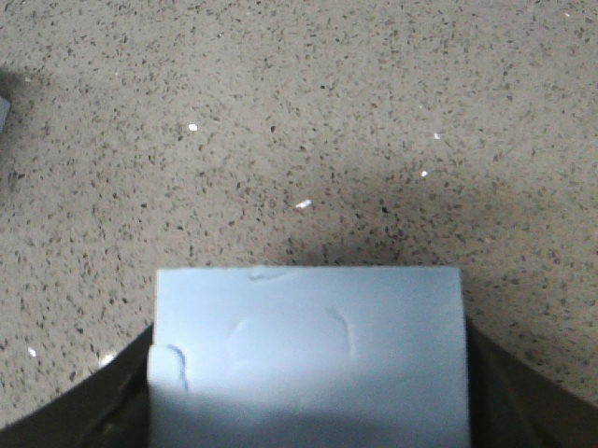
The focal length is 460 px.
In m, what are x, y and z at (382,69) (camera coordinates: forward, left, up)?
(0.209, -0.039, 0.065)

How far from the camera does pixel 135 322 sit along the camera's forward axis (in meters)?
0.191

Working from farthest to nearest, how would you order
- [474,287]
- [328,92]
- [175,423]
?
[328,92] → [474,287] → [175,423]

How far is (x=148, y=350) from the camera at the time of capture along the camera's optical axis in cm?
9.0

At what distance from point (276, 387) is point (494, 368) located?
0.125ft

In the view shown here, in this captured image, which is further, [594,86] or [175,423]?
[594,86]

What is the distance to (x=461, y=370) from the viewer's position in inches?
3.25

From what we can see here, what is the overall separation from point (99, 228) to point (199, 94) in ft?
0.244

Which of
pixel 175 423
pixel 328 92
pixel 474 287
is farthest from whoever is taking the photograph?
pixel 328 92

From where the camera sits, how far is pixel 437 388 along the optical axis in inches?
3.20

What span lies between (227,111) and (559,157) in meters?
0.144

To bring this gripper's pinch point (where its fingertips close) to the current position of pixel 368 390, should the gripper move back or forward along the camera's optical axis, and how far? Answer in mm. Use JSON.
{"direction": "back", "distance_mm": 36}

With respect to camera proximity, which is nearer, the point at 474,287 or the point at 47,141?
the point at 474,287

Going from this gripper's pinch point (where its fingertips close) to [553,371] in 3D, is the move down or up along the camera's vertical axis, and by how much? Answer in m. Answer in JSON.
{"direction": "down", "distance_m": 0.028}

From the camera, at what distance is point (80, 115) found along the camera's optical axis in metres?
0.214

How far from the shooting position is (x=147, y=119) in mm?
211

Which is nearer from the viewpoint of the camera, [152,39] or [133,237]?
[133,237]

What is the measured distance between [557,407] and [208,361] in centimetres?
5.6

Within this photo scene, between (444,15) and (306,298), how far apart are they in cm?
17.9

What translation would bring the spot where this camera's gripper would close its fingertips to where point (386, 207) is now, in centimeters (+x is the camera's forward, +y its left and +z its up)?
(7.8, -3.5, 3.4)

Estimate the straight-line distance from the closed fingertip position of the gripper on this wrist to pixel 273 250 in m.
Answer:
0.080

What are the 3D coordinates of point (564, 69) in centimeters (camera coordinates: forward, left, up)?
(20.3, -11.7, 6.3)

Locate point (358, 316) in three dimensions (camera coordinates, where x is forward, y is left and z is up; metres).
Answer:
(0.083, -0.011, -0.019)

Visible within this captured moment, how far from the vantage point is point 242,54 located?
215mm

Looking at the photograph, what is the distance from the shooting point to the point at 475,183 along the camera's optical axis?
0.194 metres

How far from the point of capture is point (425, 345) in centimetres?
8.3

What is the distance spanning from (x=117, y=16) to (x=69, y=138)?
0.212 ft
